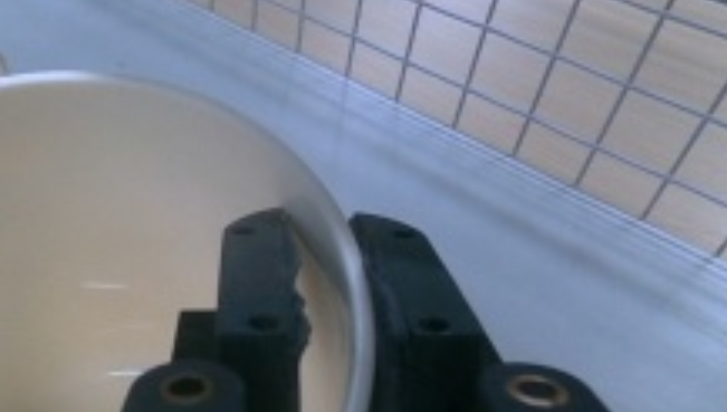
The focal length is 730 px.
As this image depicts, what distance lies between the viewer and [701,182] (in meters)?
0.318

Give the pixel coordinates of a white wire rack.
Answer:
[480, 15]

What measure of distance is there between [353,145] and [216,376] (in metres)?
0.213

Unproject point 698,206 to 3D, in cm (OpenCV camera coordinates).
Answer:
(12.8, 0.0, 30.5)

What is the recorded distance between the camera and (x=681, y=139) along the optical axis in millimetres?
340

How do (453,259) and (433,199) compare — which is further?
(433,199)

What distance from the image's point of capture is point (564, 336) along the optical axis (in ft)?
0.751

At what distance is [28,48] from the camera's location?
0.971 ft

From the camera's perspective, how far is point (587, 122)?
0.336 m

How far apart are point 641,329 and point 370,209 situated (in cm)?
9.2

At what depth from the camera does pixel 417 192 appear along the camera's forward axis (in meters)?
0.265

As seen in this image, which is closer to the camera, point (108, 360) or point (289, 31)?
point (108, 360)

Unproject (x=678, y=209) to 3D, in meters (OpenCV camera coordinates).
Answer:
(0.120, 0.002, 0.302)

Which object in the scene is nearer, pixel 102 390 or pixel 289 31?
pixel 102 390

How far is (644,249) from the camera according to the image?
26.2 cm

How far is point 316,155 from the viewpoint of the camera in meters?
0.273

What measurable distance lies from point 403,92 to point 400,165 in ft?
0.208
